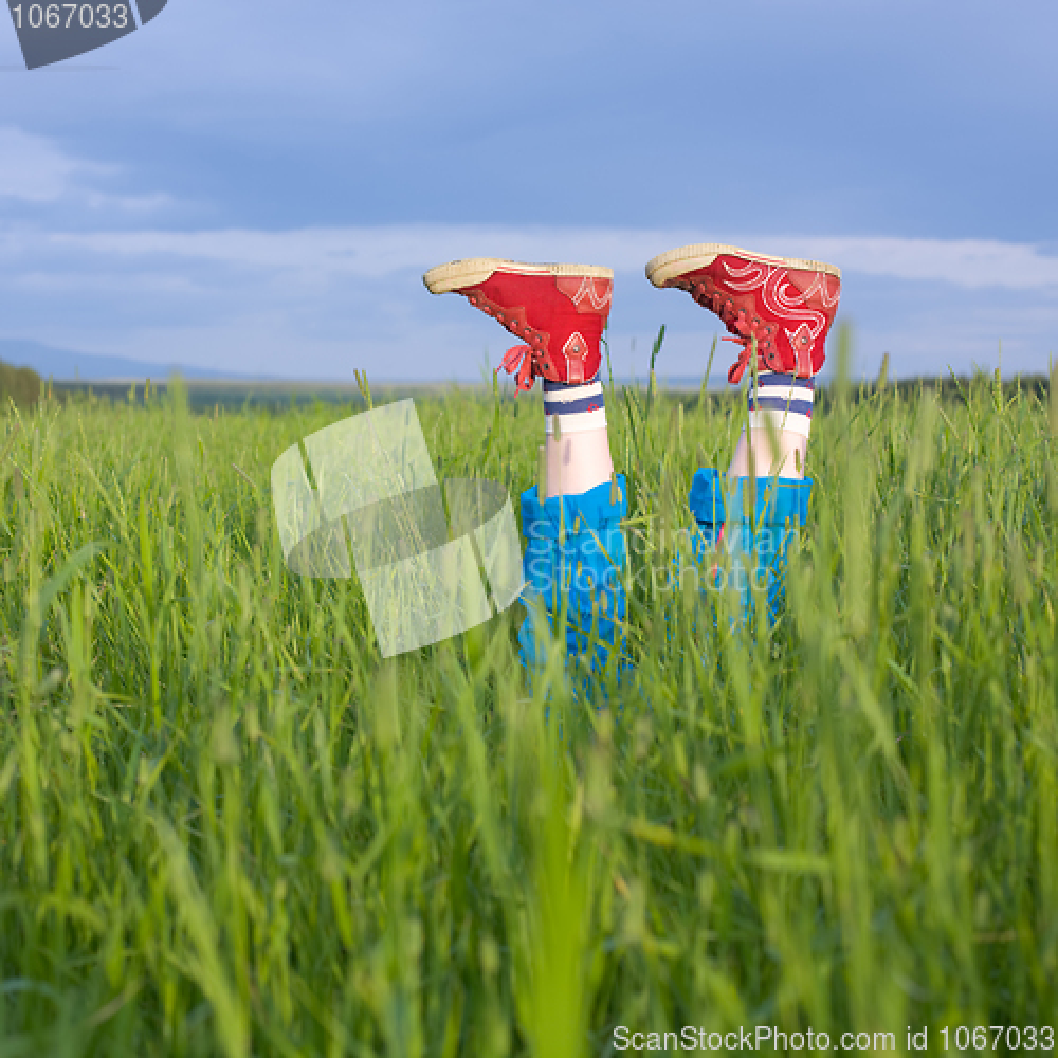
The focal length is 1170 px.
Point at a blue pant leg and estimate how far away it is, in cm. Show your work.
Location: (574, 568)
Endpoints: (572, 652), (578, 494)
Apparent size = sqrt((578 - 572)^2 + (652 - 494)^2) = 158 px
Real size ≈ 21.2 cm
Depth = focal length * real size / apparent size = 1170 * 21.2 / 158 = 157.0 cm
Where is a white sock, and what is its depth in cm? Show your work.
Location: (781, 403)
Endpoints: (750, 390), (811, 413)
Apparent size = sqrt((811 - 750)^2 + (413 - 390)^2) = 65 px
Real size ≈ 9.2 cm
Depth = focal length * real size / apparent size = 1170 * 9.2 / 65 = 165.6 cm
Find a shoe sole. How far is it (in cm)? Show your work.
Location: (712, 252)
Endpoints: (648, 261), (841, 269)
Apparent size = sqrt((841 - 648)^2 + (269 - 261)^2) = 193 px
Real size ≈ 26.2 cm
Depth = focal length * real size / apparent size = 1170 * 26.2 / 193 = 158.8 cm
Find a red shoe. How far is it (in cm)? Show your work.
Location: (758, 301)
Endpoints: (661, 254), (826, 335)
Apparent size = sqrt((826 - 661)^2 + (335 - 254)^2) = 184 px
Real size ≈ 25.4 cm
Depth = focal length * real size / apparent size = 1170 * 25.4 / 184 = 161.5 cm
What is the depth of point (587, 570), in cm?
154.8
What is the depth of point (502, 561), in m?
1.655
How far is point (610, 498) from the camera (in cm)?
159.6
